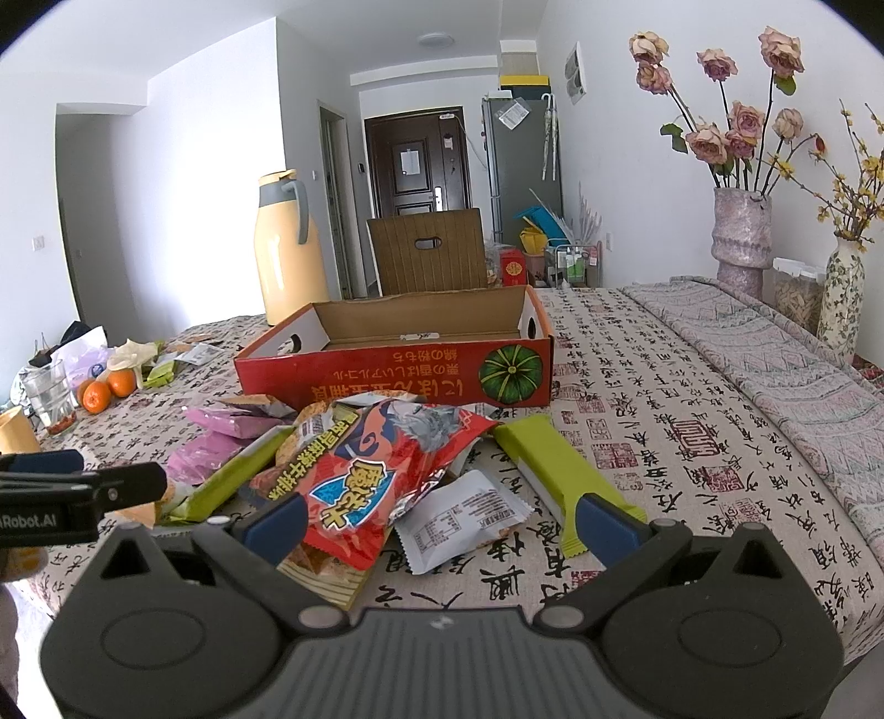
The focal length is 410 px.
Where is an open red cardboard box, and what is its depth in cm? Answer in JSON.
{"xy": [398, 371], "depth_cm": 38.3}
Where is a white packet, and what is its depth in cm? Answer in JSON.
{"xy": [459, 515], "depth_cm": 23.9}
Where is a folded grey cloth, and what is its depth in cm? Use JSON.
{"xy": [774, 354], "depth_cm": 42.6}
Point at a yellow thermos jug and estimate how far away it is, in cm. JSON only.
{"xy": [288, 249], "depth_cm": 71.4}
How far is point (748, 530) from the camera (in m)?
0.068
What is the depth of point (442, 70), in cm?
352.8
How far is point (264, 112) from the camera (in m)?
2.257
